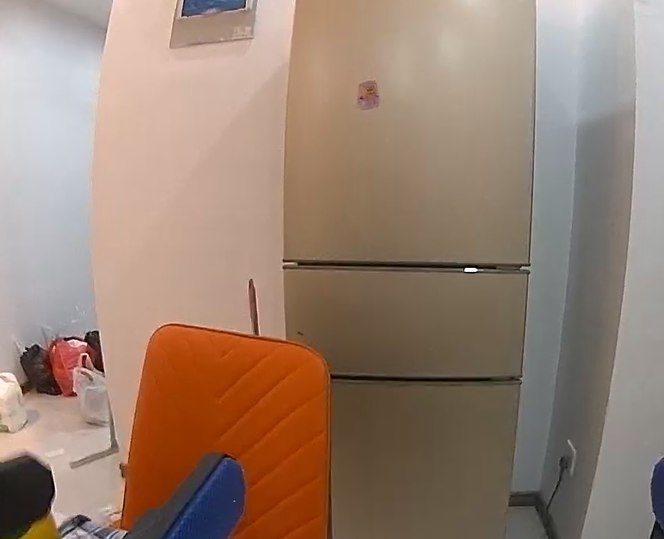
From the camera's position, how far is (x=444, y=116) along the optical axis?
3.056 ft

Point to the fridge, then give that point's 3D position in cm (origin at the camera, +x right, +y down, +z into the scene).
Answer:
[411,94], at (14.6, -35.6, 93.8)

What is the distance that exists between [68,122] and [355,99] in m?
2.806

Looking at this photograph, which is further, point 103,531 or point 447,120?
point 447,120

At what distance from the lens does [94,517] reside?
1525 millimetres

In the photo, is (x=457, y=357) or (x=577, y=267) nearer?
(x=457, y=357)

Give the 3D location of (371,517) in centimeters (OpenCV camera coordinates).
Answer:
(7.4, 59.9, 108.2)

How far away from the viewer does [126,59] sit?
62.06 inches

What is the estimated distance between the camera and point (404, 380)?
3.341ft

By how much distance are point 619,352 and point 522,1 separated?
32.98 inches

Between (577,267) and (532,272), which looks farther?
(532,272)

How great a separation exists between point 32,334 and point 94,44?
78.34 inches

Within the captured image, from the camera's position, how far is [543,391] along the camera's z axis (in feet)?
4.840

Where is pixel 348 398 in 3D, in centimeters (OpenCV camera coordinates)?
(3.1, 28.0, 104.4)

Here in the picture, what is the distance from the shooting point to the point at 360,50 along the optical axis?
3.097 feet

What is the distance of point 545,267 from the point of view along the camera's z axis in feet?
4.662

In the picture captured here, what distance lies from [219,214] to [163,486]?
1.020 meters

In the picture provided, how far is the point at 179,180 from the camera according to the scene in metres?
1.589
